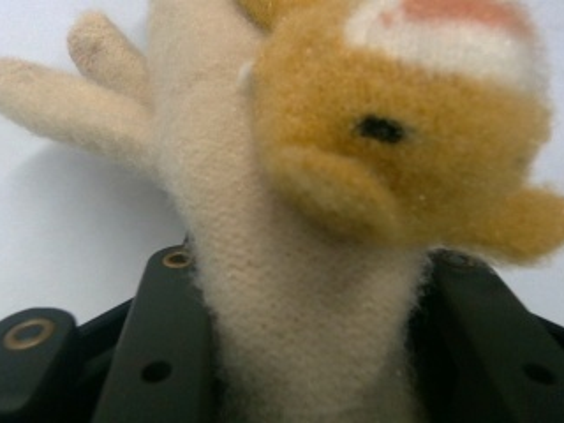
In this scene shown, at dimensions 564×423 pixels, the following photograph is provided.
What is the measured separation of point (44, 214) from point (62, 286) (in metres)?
0.024

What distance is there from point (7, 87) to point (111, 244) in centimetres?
5.1

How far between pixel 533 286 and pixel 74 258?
5.73 inches

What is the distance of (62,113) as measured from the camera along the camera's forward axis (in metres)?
0.090

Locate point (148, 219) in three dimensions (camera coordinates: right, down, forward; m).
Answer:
(-0.043, 0.003, 0.122)

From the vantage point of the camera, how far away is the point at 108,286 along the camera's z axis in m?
0.115

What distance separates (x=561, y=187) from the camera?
136 millimetres

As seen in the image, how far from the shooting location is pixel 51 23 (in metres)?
0.140

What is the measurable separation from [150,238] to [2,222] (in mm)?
47

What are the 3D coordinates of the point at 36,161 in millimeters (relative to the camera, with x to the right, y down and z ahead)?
(-82, -17, 125)

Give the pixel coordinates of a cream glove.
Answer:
(295, 291)

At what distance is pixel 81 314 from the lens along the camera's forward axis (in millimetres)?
112

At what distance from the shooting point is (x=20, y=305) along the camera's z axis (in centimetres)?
11.2

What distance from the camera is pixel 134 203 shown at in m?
0.123

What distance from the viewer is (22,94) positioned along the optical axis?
9.1 cm
